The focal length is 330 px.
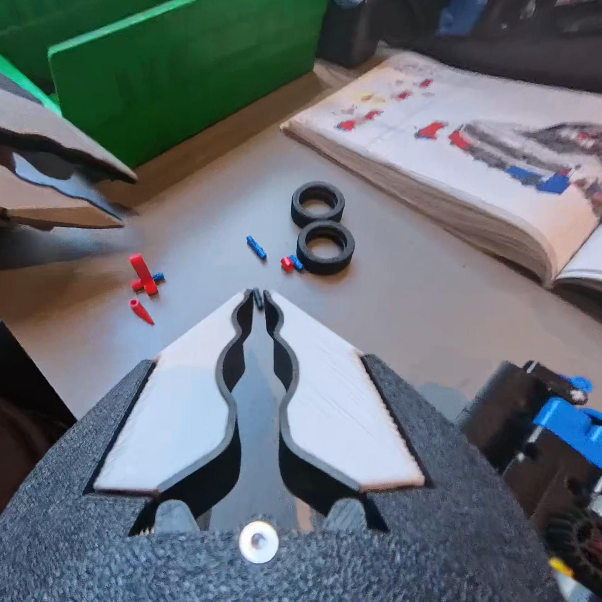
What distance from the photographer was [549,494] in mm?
125

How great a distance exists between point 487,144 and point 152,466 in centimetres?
34.3

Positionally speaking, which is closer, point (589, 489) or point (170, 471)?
point (170, 471)

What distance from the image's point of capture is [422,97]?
0.360 meters

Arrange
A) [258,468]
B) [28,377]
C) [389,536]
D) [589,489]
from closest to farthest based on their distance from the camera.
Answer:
[389,536] < [589,489] < [258,468] < [28,377]

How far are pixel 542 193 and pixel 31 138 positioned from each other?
345mm

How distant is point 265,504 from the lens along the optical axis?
171 millimetres

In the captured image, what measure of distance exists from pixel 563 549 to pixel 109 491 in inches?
5.50

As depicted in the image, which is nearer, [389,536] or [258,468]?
[389,536]

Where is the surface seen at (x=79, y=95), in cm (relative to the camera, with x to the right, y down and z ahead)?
(-15.7, -14.3, 22.9)

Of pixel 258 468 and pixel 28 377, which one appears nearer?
pixel 258 468

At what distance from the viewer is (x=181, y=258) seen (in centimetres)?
25.4

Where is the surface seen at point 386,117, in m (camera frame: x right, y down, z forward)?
(0.074, -0.166, 0.336)

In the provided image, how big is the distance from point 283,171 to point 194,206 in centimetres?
8.8

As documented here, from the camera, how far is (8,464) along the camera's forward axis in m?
0.193

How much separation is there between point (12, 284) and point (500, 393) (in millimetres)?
314

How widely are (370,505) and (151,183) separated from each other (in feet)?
1.026

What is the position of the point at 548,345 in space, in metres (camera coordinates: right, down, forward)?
(0.159, 0.031, 0.239)

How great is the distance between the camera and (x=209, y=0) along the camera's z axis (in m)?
0.261

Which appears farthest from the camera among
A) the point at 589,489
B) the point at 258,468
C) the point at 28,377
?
the point at 28,377

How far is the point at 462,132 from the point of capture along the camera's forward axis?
318 millimetres

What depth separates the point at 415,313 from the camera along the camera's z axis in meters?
0.245

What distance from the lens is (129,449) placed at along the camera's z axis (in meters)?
0.064
